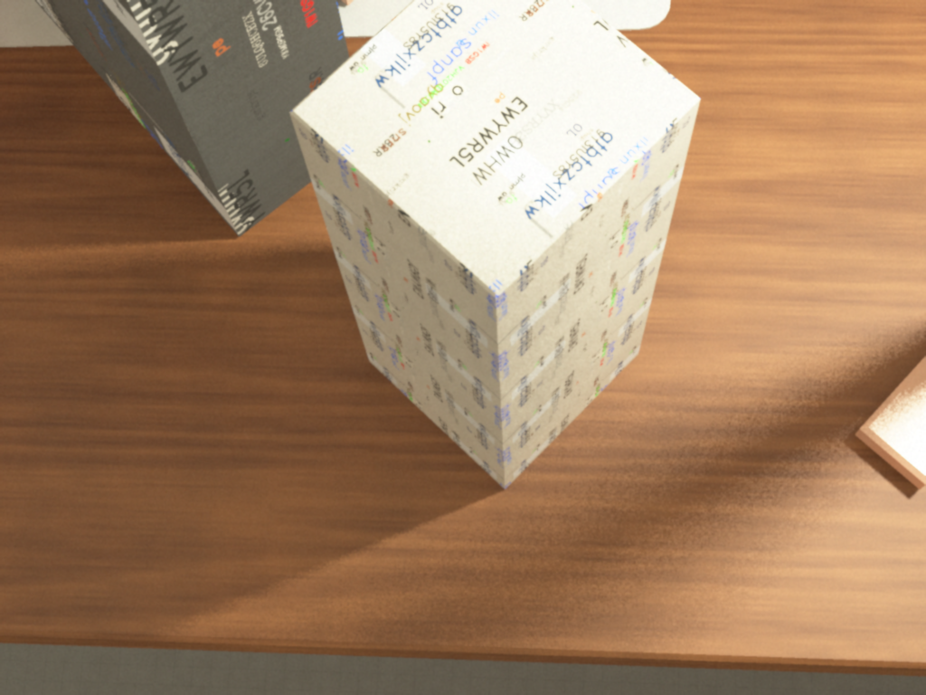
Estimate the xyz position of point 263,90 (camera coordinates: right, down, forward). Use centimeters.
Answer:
(-6.8, -8.7, 50.3)

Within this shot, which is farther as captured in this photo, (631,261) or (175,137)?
(175,137)

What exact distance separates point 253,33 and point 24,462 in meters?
0.192

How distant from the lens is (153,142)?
593mm

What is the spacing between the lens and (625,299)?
1.528ft

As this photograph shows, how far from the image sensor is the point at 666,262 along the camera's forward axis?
569mm

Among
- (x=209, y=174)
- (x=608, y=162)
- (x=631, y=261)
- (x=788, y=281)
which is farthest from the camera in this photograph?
(x=788, y=281)

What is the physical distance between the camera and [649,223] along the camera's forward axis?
418 mm

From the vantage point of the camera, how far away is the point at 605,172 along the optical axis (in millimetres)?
357

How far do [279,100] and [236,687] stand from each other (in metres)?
0.925

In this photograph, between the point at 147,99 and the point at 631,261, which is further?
the point at 147,99

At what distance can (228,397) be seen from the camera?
0.558 meters

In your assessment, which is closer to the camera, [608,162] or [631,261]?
[608,162]

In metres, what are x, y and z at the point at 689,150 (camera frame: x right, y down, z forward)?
(0.089, -0.078, 0.583)

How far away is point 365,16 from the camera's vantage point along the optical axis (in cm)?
60.6

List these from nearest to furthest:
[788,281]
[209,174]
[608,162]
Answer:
[608,162], [209,174], [788,281]

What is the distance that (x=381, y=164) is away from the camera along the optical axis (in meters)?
0.360

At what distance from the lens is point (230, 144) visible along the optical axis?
20.29 inches

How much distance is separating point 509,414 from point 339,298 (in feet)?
0.446

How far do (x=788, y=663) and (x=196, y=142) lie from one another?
27.4 centimetres

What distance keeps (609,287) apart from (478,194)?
0.090 m

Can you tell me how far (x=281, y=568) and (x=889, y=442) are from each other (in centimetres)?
22.4

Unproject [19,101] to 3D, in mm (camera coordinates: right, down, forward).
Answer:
(-181, -100, 601)
